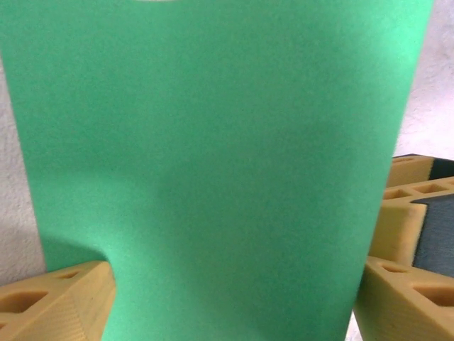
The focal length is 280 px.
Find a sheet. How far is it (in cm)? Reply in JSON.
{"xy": [213, 155], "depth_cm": 7.8}
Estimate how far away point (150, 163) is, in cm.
7.8
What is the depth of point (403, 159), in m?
0.149
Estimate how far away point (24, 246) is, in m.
0.077
